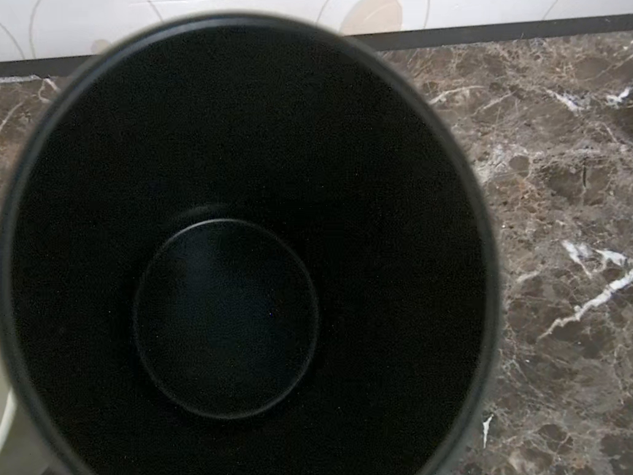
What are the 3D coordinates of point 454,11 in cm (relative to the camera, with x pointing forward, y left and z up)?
(40.5, -11.3, 18.2)

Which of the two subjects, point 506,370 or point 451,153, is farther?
point 506,370

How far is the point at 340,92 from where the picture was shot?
89 millimetres

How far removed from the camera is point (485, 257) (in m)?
0.078

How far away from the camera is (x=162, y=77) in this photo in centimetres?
7.8

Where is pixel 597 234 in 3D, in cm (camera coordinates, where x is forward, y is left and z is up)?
(32.7, -18.9, -0.1)

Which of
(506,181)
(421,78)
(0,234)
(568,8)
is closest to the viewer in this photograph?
(0,234)

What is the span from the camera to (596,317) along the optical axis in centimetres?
29.9

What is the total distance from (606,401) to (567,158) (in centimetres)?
16.4

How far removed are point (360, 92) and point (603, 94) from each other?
14.95 inches

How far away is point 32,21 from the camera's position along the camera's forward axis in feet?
0.911

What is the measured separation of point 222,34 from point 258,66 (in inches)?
0.40

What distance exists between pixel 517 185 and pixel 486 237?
0.903ft

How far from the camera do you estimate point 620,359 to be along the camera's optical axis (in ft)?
0.951

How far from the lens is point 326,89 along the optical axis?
0.090 meters

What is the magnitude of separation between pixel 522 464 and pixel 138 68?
270 millimetres

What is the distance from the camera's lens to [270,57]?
8.5 cm

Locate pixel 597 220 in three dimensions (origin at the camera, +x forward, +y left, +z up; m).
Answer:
(0.333, -0.191, 0.009)

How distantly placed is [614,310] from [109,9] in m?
0.397

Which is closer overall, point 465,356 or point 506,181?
point 465,356

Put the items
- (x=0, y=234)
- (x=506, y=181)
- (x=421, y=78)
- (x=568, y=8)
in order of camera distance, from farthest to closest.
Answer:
(x=568, y=8) > (x=421, y=78) > (x=506, y=181) > (x=0, y=234)

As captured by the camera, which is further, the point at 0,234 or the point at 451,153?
the point at 451,153

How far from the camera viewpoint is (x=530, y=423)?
25.7cm
